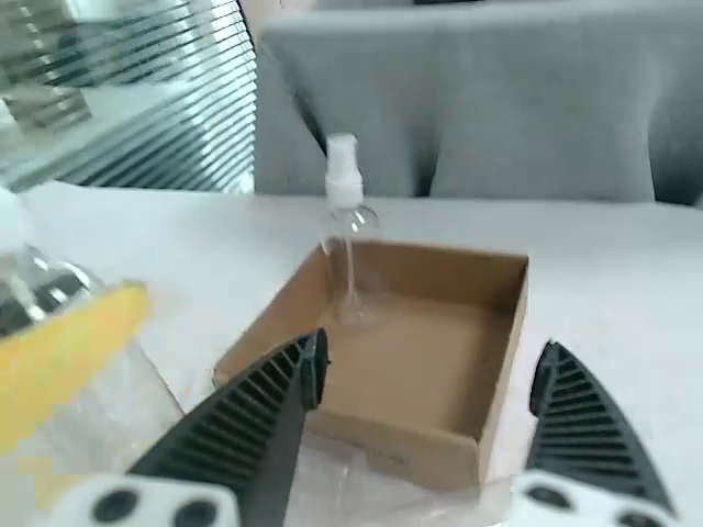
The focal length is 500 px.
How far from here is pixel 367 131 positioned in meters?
0.50

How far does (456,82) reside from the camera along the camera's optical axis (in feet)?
1.43

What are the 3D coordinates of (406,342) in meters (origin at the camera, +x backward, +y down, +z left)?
(-0.359, 0.059, -0.044)

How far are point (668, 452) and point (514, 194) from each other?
0.27m

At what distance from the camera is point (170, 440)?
0.290 feet

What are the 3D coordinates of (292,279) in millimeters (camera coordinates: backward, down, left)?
(-346, 14, 37)

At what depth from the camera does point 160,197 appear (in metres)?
0.63

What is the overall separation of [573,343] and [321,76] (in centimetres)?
32.3

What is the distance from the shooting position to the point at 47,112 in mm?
799

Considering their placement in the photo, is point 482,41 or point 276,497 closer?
point 276,497

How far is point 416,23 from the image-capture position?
421 millimetres

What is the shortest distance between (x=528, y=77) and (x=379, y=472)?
12.86 inches

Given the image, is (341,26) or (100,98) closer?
(341,26)

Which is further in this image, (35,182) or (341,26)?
(35,182)

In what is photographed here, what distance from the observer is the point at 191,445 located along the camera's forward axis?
0.09 m

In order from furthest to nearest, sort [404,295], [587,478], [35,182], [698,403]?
[35,182], [404,295], [698,403], [587,478]

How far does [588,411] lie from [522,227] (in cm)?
37.8

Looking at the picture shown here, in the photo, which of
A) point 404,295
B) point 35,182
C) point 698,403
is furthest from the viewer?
point 35,182

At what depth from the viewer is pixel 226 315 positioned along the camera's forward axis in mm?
425

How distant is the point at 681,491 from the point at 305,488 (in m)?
0.20

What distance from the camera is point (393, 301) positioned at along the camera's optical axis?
393 millimetres

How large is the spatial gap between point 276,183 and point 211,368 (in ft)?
0.84

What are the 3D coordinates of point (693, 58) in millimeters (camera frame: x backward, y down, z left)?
(-365, -148, -256)
